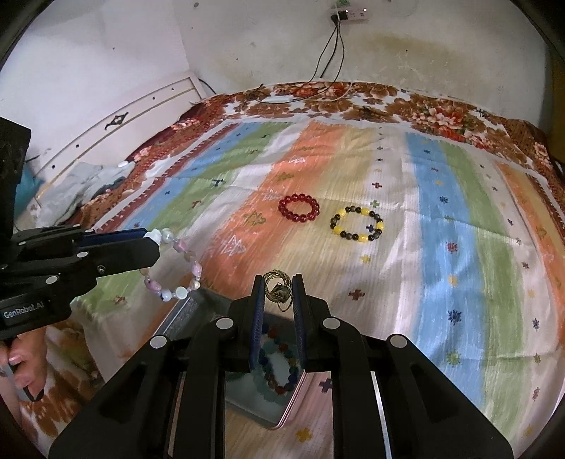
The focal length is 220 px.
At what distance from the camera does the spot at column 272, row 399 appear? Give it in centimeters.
The depth is 16.8 cm.
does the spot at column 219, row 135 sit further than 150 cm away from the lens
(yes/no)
No
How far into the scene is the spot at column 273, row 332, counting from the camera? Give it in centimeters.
20.4 cm.
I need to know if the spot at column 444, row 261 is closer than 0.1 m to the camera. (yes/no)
No
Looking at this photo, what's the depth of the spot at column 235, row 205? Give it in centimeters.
Maybe 40.3 cm.
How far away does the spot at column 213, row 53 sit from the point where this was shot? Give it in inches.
The spot at column 213, row 53 sits about 35.7 in away.
